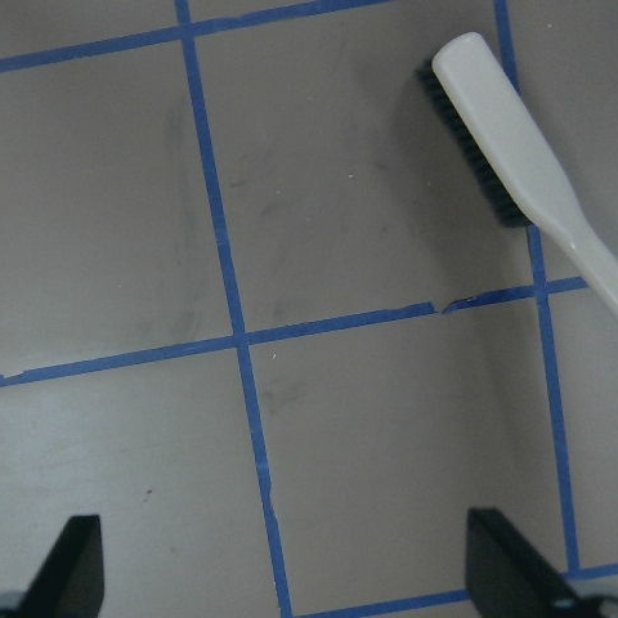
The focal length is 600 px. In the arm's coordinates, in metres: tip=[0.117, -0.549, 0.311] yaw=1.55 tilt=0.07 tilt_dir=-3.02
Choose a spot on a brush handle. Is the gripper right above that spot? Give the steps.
Brush handle: pixel (599, 267)
Going straight down, the gripper lands at: (258, 371)
Offset right in the image ~ 0.227 m
Offset up in the image ~ 0.076 m
Image right, in the arm's axes = (cos(yaw), sin(yaw)) = (cos(1.55), sin(1.55)) = (0.021, 1.000)
Image up, in the arm's axes = (-sin(yaw), cos(yaw)) = (-1.000, 0.021)
Move = offset right * image right + offset up * image up = 0.227 * (0.021, 1.000) + 0.076 * (-1.000, 0.021) = (-0.071, 0.229) m
New position = tip + move = (0.117, -0.549) + (-0.071, 0.229) = (0.046, -0.320) m
Distance to move = sqrt((-0.071)**2 + 0.229**2) = 0.240 m
Lined up (within 0.02 m)? 0.240 >= 0.02, so no
